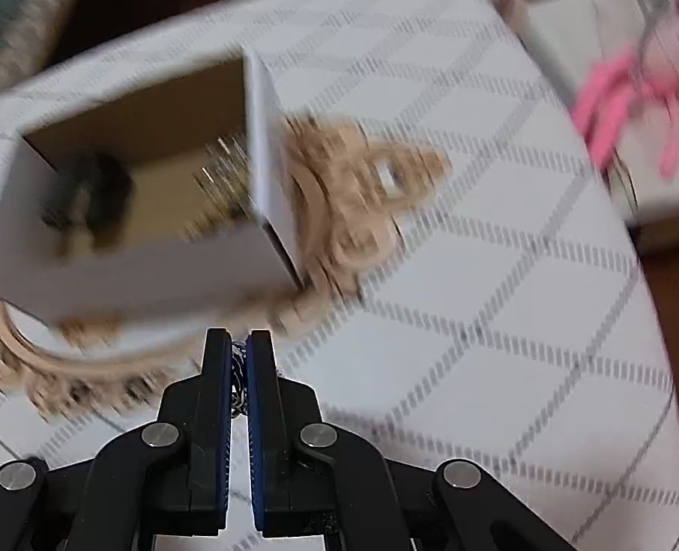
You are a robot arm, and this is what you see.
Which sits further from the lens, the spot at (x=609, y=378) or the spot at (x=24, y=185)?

Looks like the spot at (x=24, y=185).

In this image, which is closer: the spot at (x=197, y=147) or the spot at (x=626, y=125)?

The spot at (x=197, y=147) is closest.

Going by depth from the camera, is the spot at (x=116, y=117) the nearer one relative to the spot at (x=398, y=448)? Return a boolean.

False

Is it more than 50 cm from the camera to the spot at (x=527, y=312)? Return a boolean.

False

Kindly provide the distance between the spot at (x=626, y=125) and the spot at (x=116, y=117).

Best guess: 63.1 cm.

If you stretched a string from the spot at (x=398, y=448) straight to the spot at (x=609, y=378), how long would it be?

About 11.3 cm, straight-line.

